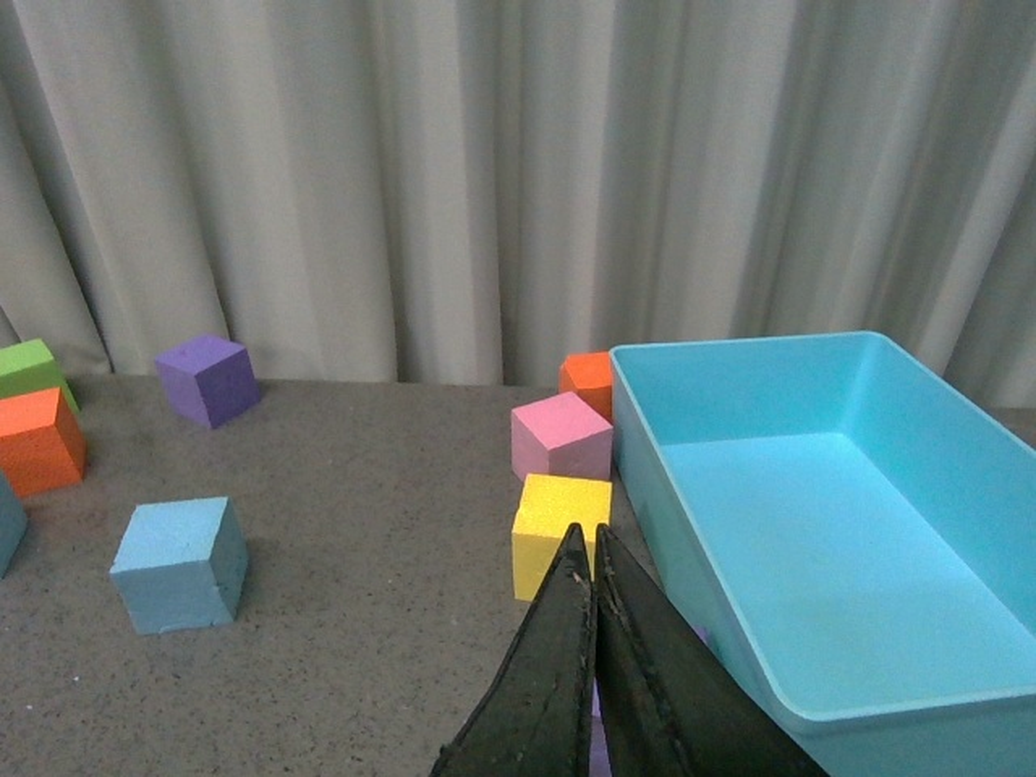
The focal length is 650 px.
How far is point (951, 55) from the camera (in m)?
0.516
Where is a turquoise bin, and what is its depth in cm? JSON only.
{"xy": [836, 513], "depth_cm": 49.5}
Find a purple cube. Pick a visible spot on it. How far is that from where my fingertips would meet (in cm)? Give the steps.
Where the fingertips would meet: pixel (569, 541), depth ~ 10.0 cm
Purple cube: pixel (206, 373), depth ~ 57.7 cm
Forward = object depth - fingertip depth = 57.7 - 10.0 = 47.7 cm
Right of the fingertips ~ -28.9 cm
Down from the fingertips ~ -4.4 cm
Total distance = sqrt(forward**2 + right**2 + down**2) = sqrt(47.7**2 + (-28.9)**2 + (-4.4)**2) = 55.9 cm
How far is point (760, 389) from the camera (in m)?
0.558
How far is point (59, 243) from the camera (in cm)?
61.7
